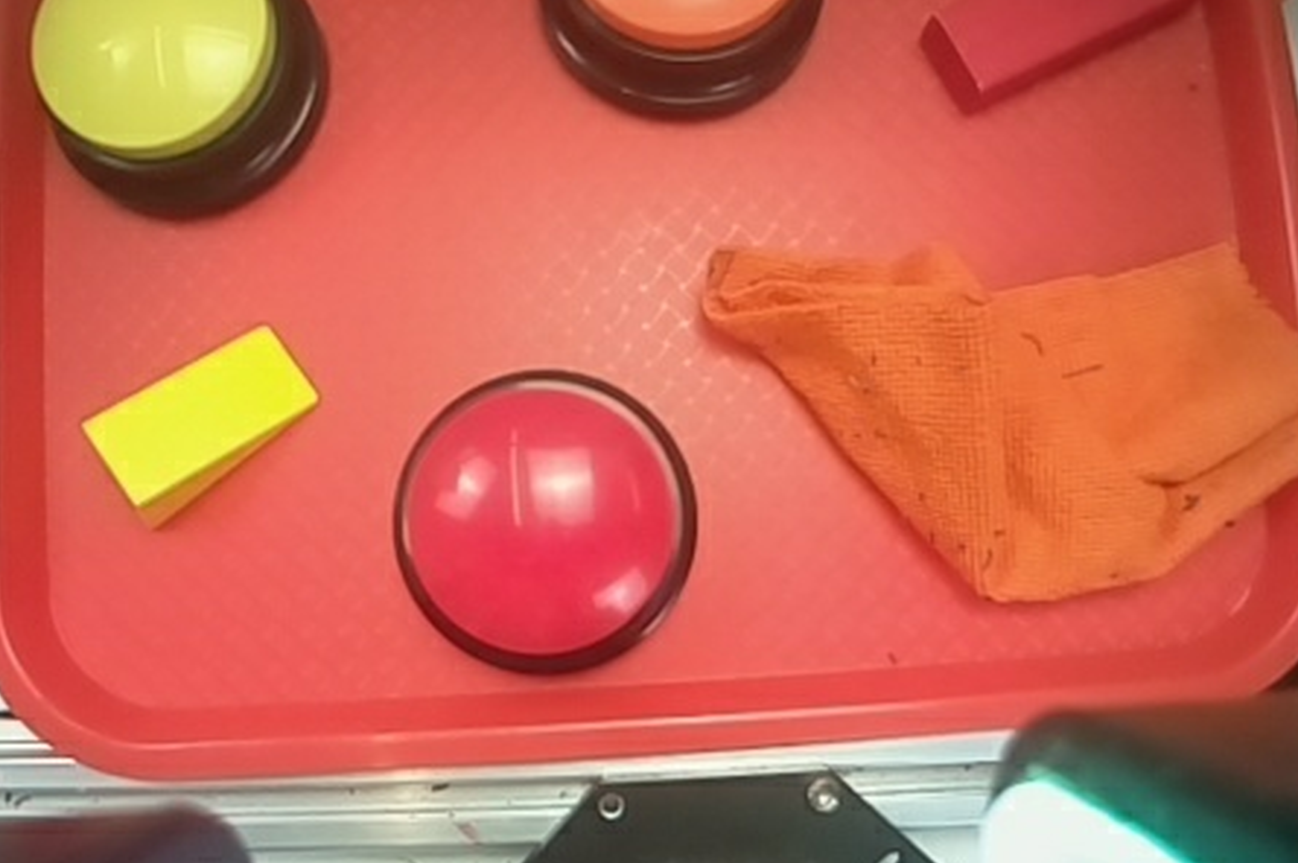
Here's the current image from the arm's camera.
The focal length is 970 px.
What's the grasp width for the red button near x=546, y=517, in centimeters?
To grasp the red button near x=546, y=517, the gripper must open about 8.3 cm.
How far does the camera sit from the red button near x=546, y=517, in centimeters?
The red button near x=546, y=517 has a depth from the camera of 26.3 cm.
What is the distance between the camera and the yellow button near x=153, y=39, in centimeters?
From the viewpoint of this photo, the yellow button near x=153, y=39 is 26.6 cm away.
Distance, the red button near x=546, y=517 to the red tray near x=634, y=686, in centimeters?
The segment joining the red button near x=546, y=517 and the red tray near x=634, y=686 has a length of 6.5 cm.
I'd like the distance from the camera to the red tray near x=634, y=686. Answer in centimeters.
The camera sees the red tray near x=634, y=686 at a depth of 29.4 cm.
